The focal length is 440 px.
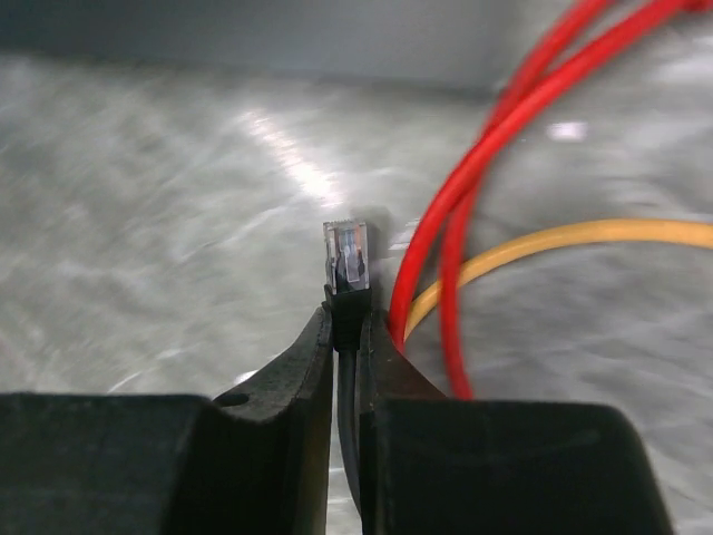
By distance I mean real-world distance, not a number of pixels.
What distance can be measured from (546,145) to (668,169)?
1.32 inches

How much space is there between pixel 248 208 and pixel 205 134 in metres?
0.028

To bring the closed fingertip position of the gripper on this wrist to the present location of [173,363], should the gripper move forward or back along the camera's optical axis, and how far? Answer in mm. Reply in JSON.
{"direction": "forward", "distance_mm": 26}

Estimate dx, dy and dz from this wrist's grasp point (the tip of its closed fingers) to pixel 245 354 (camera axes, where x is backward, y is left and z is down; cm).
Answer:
(-1.8, 4.0, 1.6)

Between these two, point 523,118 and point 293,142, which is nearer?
point 523,118

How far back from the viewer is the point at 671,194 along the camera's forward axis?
0.399 ft

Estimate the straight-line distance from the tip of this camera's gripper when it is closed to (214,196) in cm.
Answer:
6.3

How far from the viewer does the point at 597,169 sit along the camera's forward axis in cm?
12.4

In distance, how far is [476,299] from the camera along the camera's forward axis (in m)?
0.142

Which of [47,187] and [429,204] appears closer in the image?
[429,204]

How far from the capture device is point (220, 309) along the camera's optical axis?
16.3cm

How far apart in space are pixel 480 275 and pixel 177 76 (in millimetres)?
117

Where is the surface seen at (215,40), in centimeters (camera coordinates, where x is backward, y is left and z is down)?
(-13.5, 4.6, -7.0)

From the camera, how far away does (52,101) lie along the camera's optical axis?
0.153 m

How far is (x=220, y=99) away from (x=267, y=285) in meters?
0.064

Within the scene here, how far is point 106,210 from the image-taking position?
0.530 feet

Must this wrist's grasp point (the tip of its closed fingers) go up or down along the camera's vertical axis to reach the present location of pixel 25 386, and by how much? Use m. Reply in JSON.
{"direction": "down", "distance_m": 0.037}

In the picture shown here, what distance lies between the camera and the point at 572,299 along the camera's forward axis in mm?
135

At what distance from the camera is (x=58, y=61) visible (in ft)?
0.487

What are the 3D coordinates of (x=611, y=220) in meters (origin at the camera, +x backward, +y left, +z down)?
(-0.126, -0.071, -0.013)

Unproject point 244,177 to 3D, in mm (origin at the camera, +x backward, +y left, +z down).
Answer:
(-146, 40, -29)

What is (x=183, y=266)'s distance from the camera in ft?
0.530

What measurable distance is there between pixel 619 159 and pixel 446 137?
4.9 centimetres

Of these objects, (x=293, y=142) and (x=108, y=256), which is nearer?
(x=293, y=142)

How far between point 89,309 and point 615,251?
193 millimetres
